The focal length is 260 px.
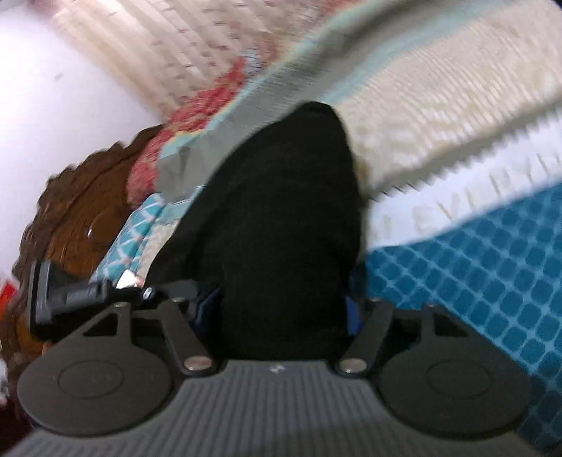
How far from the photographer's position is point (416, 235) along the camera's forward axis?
17.8 centimetres

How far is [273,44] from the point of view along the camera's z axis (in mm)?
1012

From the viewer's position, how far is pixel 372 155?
0.28m

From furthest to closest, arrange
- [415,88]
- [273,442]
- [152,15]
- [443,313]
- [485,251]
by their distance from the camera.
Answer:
[152,15] → [415,88] → [485,251] → [443,313] → [273,442]

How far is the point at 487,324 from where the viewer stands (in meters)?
0.10

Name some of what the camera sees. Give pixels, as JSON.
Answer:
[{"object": "carved wooden headboard", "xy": [77, 218]}, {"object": "curtain", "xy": [168, 52]}]

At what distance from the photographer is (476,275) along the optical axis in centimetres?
12.4

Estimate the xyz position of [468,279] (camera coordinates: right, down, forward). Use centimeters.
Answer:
(12.0, 3.4, 12.7)

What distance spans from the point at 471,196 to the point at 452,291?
0.07 metres

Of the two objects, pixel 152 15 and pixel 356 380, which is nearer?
pixel 356 380

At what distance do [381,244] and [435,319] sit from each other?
0.13 metres

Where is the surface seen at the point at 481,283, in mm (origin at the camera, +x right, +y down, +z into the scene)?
(124, 35, 119)

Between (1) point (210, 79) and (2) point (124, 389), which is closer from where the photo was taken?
(2) point (124, 389)

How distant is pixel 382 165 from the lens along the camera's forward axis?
0.26 metres

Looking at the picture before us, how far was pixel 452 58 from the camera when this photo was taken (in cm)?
25.7

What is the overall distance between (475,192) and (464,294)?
0.08 metres

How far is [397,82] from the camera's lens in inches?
13.32

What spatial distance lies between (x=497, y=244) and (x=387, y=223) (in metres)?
0.10
